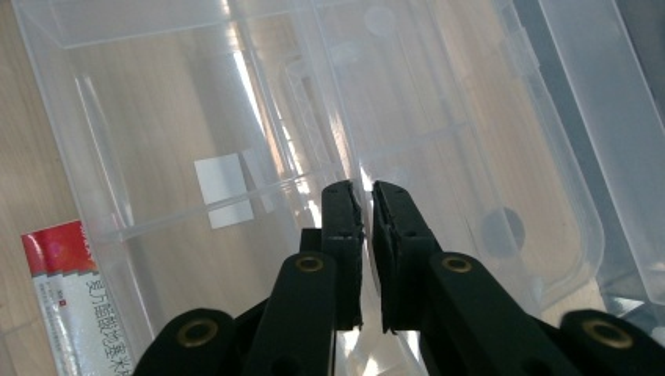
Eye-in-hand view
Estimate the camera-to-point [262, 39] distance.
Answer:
about 277 mm
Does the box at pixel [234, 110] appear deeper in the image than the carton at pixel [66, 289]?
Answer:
yep
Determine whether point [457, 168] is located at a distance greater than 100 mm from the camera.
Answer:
yep
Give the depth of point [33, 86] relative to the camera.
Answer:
about 230 mm
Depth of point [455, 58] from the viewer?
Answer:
about 319 mm
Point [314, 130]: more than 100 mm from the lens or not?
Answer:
yep
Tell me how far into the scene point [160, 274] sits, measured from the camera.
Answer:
about 237 mm
